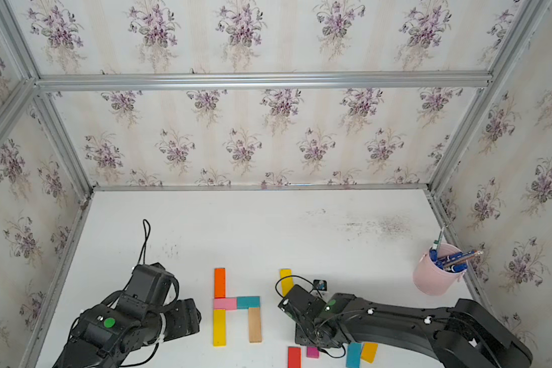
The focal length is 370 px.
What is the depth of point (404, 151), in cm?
117.9
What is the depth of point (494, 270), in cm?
101.1
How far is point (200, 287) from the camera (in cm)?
99.0
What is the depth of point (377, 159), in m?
1.21
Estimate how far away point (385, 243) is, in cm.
109.7
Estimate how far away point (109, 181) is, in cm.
124.9
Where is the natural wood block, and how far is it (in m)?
(255, 318), 0.925 m
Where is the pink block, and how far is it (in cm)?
(219, 302), 96.1 cm
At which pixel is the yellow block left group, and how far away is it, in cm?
(220, 316), 93.3 cm
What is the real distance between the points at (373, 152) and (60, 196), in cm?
99.2
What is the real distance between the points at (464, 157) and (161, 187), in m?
0.98
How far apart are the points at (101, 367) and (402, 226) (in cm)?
94.9
